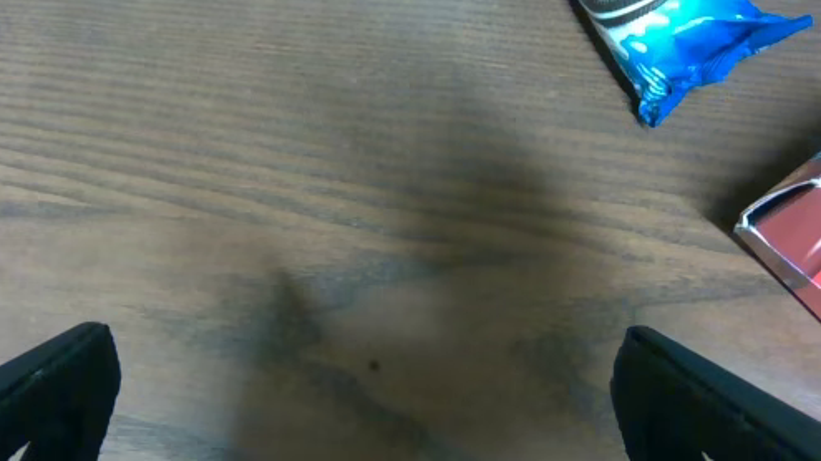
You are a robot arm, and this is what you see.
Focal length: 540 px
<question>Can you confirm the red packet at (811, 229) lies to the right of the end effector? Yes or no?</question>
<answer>Yes</answer>
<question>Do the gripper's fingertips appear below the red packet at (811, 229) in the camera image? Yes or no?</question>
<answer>Yes.</answer>
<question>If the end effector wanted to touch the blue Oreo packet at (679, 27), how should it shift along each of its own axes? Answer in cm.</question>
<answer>The fingertips need to go 10.9 cm right, 3.4 cm up and 11.3 cm forward.</answer>
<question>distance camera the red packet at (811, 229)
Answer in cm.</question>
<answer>About 14.6 cm from the camera.</answer>
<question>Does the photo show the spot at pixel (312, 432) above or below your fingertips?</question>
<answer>The spot at pixel (312, 432) appears below the fingertips in the photo.</answer>
